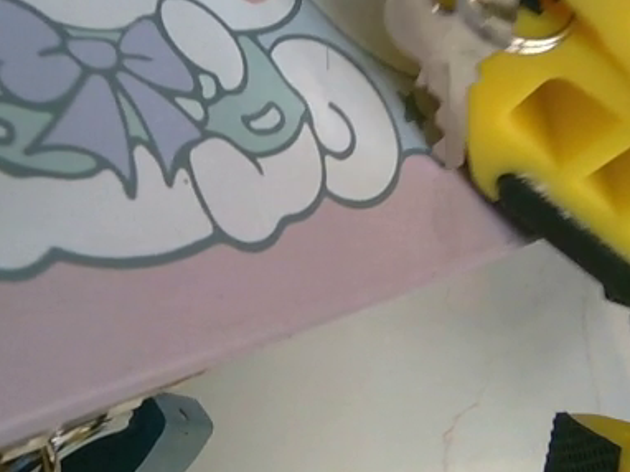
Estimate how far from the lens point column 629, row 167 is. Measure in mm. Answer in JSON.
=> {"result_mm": 81}
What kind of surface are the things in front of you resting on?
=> A pale, off-white surface with faint marks
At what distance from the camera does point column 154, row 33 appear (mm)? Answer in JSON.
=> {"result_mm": 59}
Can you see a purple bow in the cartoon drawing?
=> Yes, at the upper left
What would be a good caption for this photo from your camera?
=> A pink item with a cartoon drawing lies on a pale surface, with a key and part of a yellow gripper at its edge.
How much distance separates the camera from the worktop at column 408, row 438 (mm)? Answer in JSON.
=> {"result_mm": 183}
